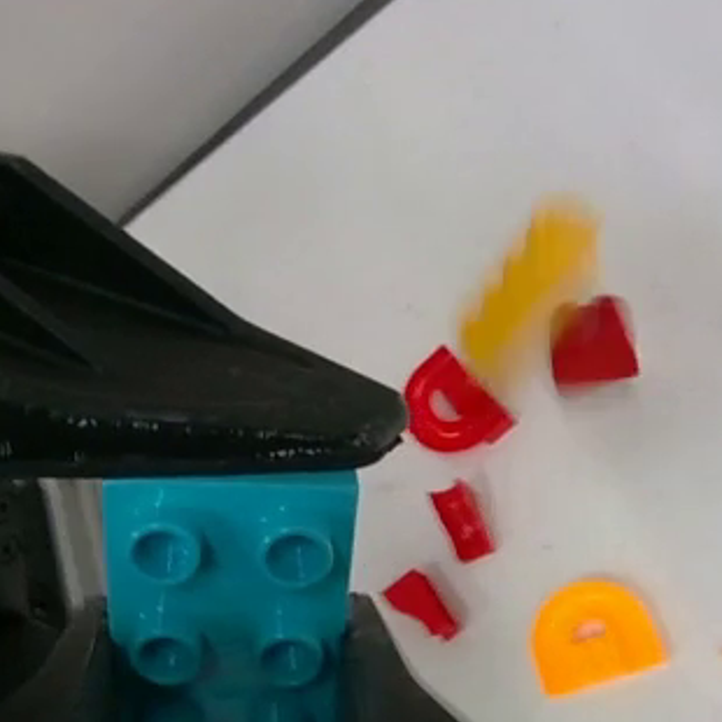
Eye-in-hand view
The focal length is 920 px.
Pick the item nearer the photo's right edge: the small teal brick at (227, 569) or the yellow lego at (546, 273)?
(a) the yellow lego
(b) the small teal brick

(a)

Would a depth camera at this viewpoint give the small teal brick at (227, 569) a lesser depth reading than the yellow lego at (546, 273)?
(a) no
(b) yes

(b)

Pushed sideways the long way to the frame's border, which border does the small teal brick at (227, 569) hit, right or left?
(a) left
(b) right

(b)

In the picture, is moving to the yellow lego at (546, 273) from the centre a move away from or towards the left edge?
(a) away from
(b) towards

(a)

